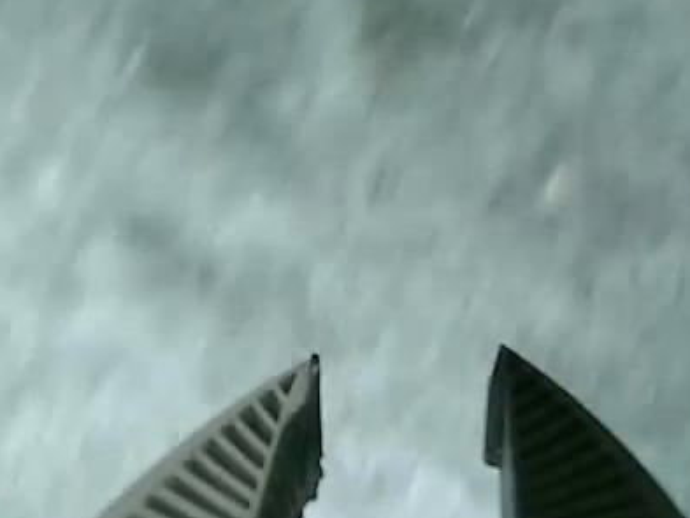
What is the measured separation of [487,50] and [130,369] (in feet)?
0.31

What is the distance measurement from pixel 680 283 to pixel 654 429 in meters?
0.04

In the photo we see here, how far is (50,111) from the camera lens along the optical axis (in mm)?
150

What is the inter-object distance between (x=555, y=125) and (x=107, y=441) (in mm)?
114

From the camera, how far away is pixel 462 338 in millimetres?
161

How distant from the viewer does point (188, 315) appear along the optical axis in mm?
162

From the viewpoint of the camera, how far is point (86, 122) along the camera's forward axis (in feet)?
0.49

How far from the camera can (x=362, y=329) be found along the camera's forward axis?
16.0 cm

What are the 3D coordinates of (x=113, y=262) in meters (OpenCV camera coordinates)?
(-0.045, 0.001, 0.160)

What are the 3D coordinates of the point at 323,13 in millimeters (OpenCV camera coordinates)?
(-4, -42, 139)

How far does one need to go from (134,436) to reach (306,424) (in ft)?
0.22

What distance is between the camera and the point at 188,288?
0.523 ft

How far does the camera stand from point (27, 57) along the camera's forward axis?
0.15 m

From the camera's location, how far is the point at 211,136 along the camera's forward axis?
0.15 meters

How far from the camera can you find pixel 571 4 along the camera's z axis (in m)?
0.14

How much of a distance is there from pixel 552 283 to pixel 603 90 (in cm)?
3.8

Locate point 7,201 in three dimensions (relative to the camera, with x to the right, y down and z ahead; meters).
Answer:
(-0.064, -0.011, 0.158)

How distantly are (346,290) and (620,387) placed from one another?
0.06 metres
